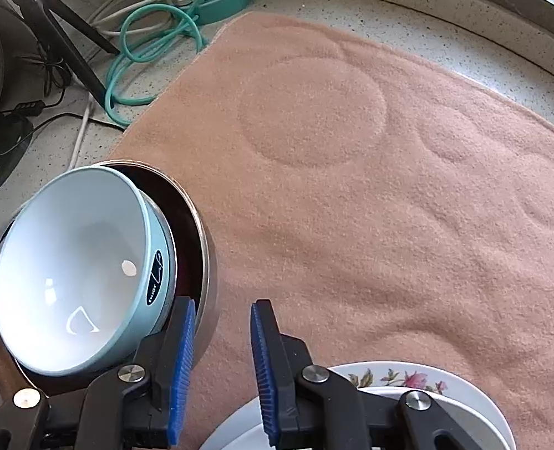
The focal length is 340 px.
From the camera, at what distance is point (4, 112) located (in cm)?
39.0

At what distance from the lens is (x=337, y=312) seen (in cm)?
20.3

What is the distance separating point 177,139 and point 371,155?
0.155m

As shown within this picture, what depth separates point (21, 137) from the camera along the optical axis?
353 millimetres

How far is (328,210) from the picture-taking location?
22.8cm

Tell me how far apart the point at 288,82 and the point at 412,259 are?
0.175 m

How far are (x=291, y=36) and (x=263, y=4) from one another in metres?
0.141

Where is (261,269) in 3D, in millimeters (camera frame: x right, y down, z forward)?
(-10, 28, 221)

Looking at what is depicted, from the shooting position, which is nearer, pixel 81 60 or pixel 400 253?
pixel 400 253

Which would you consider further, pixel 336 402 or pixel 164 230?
pixel 164 230

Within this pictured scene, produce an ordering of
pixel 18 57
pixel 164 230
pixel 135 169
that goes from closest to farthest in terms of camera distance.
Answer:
pixel 164 230 < pixel 135 169 < pixel 18 57

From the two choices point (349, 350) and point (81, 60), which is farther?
point (81, 60)

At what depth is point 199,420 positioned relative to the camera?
18.8 cm

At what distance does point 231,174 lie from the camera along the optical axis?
249 millimetres

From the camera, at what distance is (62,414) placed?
5.9 cm

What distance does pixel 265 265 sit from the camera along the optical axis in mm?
221

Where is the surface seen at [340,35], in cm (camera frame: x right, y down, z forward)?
(6.7, -18.0, 29.2)

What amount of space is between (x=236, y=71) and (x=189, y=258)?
20.2 cm

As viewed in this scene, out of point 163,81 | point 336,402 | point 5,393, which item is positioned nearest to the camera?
point 336,402

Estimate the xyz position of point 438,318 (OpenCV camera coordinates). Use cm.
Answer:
(10.2, 5.7, 19.1)

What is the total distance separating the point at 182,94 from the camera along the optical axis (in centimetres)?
28.2

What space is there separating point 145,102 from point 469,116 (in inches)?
12.67

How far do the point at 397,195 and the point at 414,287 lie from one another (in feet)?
0.206
